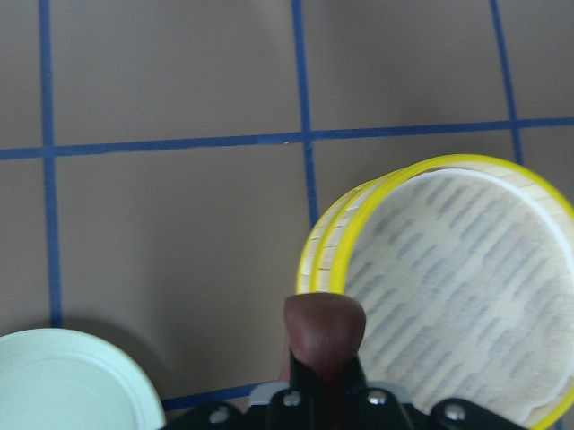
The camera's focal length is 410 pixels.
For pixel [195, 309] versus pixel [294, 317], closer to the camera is pixel [294, 317].
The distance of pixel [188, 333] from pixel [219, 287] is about 0.05 metres.
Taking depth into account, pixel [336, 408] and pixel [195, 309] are 0.28 metres apart.
